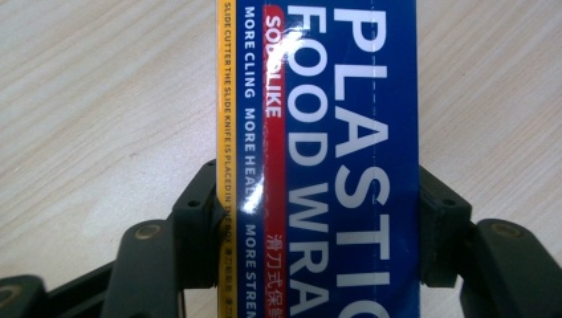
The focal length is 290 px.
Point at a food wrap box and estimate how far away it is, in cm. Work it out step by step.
Pixel: (318, 159)
Edges: (218, 159), (418, 159)
Apparent size = 418 - 218 = 200 px
Real size ~ 4.6 cm
Depth = focal length * real size / apparent size = 290 * 4.6 / 200 = 6.7 cm
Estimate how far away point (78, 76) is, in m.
0.117
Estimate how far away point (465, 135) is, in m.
0.132
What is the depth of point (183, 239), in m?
0.066
